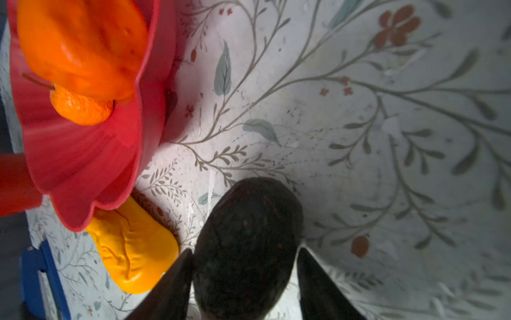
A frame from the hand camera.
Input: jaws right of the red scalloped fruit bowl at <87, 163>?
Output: Yes
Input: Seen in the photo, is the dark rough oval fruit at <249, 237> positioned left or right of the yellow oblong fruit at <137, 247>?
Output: Right
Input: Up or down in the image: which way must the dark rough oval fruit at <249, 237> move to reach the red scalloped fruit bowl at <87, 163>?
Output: Up
